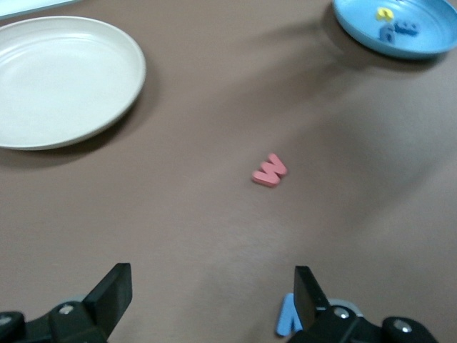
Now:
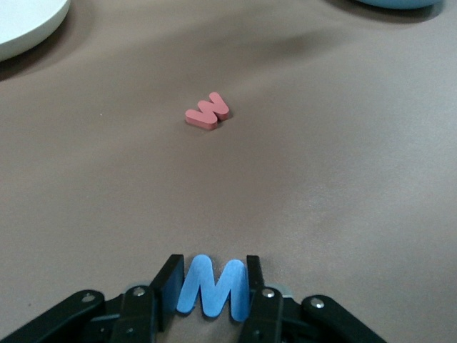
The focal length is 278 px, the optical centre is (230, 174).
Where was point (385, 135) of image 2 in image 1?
[406, 184]
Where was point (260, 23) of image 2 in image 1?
[297, 77]
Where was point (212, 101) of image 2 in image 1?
[272, 162]
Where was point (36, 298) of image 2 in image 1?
[174, 331]
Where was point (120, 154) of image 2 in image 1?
[207, 212]
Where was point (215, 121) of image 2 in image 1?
[277, 180]
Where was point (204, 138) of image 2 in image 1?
[269, 194]
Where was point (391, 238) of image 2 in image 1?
[416, 273]
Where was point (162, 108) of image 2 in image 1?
[232, 168]
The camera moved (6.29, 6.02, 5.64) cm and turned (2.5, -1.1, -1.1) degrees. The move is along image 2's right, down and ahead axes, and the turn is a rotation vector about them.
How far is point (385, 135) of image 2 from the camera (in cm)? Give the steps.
Match in image 1: (406, 184)
Lens distortion: small
With the camera's turn undone = (406, 184) rotated by (-2.5, 1.1, 1.1) degrees = (414, 200)
Parallax in y = 200 - 135 = 65 px
Pixels from centre = 200 - 174 = 26 px
Depth = (focal length * move down - pixels from centre * move ahead) / parallax = (278 * 6.02 - 26 * 5.64) / 65 = (1673.56 - 146.64) / 65 = 1526.92 / 65 = 23.5 cm
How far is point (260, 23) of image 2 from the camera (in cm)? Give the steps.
Match in image 1: (297, 77)
Lens distortion: small
With the camera's turn undone = (297, 77) rotated by (-2.5, 1.1, 1.1) degrees = (303, 91)
Parallax in y = 91 - 23 = 68 px
Pixels from centre = 91 - 174 = -83 px
Depth = (focal length * move down - pixels from centre * move ahead) / parallax = (278 * 6.02 - (-83) * 5.64) / 68 = (1673.56 - (-468.12)) / 68 = 2141.68 / 68 = 31.5 cm
